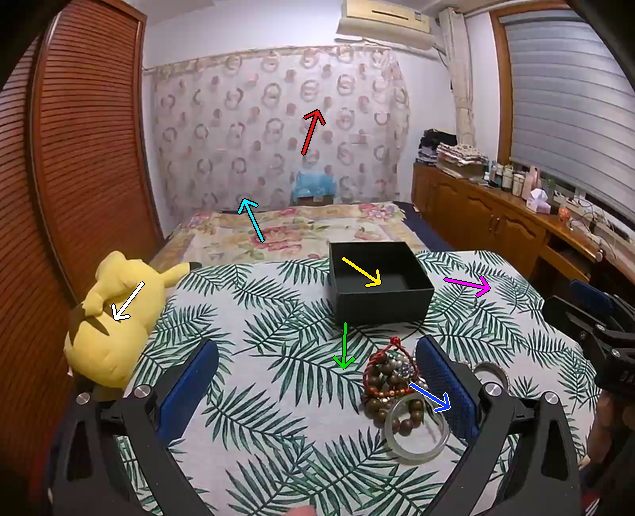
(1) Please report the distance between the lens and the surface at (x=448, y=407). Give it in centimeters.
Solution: 7.2 cm
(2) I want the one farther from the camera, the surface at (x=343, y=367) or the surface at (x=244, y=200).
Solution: The surface at (x=244, y=200)
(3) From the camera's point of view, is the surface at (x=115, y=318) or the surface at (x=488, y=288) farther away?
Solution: The surface at (x=115, y=318)
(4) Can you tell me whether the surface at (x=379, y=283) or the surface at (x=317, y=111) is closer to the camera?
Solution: The surface at (x=379, y=283)
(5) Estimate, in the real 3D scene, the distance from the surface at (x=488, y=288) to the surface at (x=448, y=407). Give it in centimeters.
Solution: 39.1 cm
